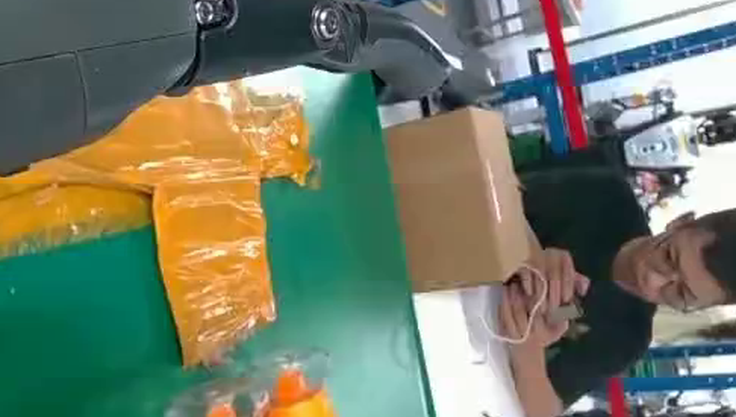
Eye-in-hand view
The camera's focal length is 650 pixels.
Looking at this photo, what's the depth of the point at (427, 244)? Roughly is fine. Looking through the camera, the point at (427, 244) is about 82 cm away.
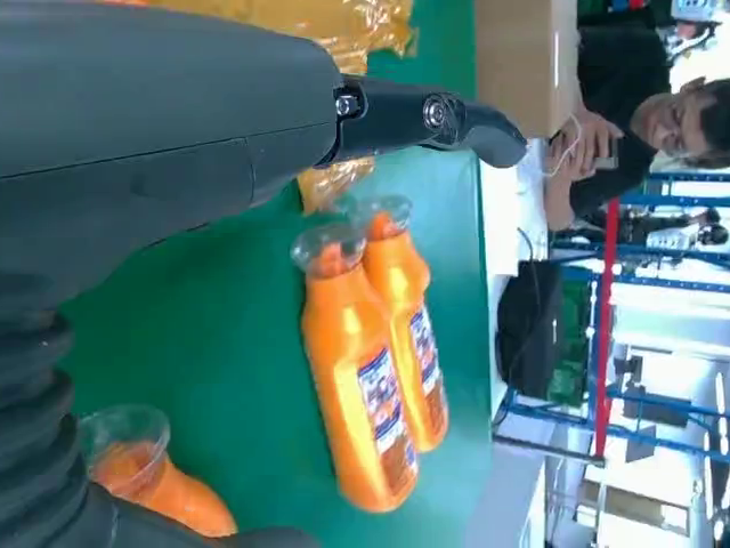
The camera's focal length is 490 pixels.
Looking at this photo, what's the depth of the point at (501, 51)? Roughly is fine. Looking through the camera, the point at (501, 51) is about 71 cm away.
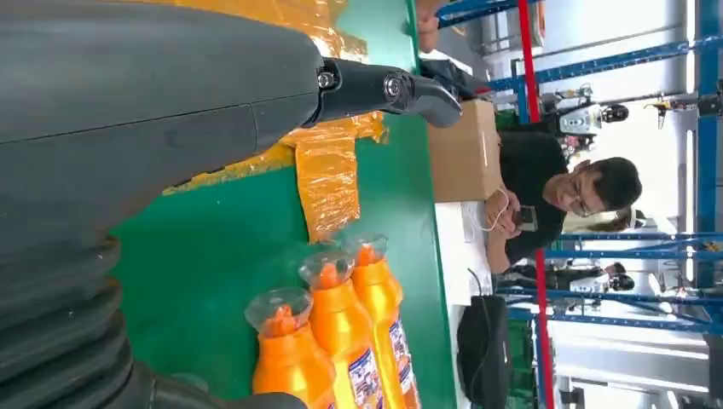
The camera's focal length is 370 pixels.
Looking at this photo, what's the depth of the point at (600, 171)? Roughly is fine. Looking through the camera, the point at (600, 171) is about 119 cm away.
